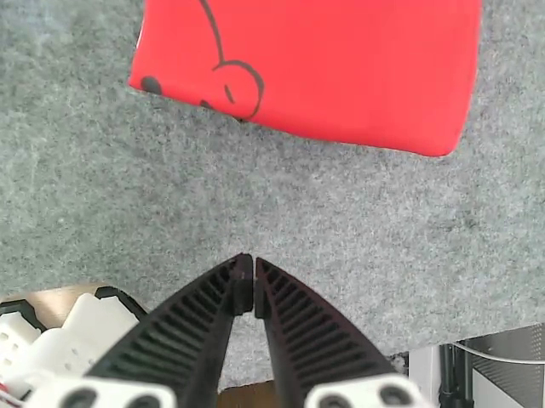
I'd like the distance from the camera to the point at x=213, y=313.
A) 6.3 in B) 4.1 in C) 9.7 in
B

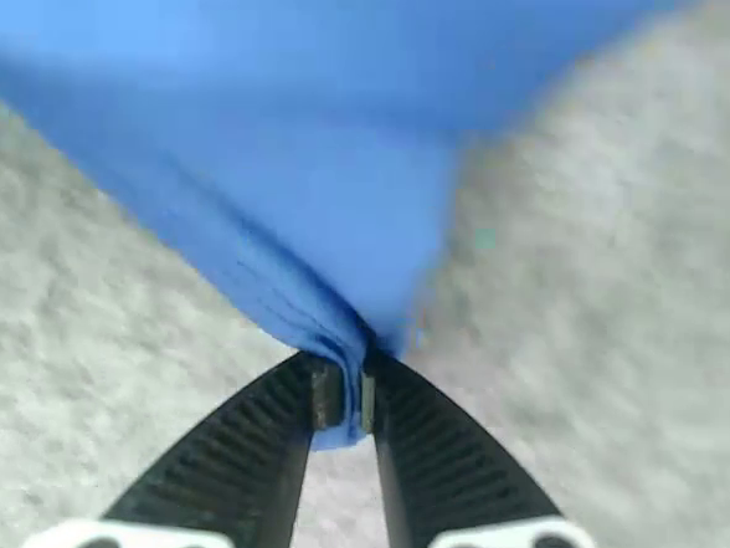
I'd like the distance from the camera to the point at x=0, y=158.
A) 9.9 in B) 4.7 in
B

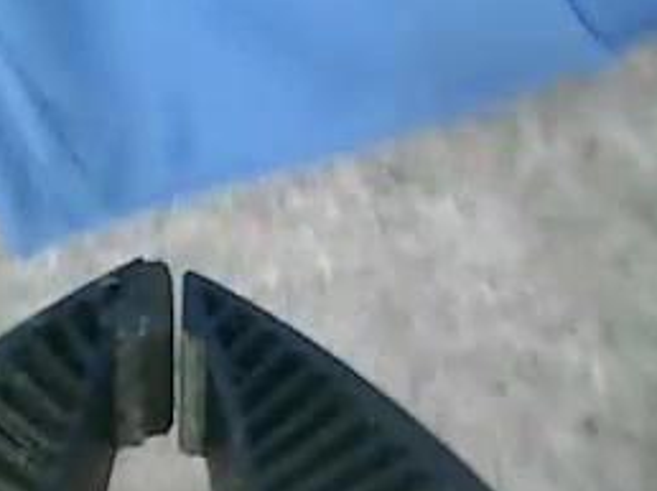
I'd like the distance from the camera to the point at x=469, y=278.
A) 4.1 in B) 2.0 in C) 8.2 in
C

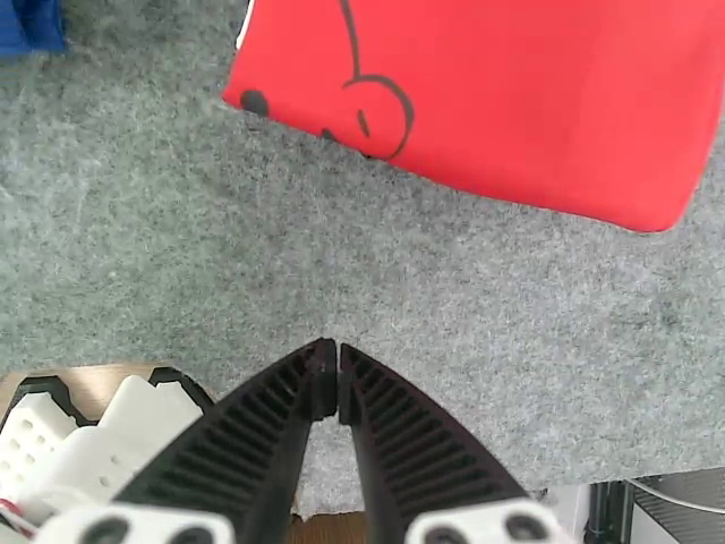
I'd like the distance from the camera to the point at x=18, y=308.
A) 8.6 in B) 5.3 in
A

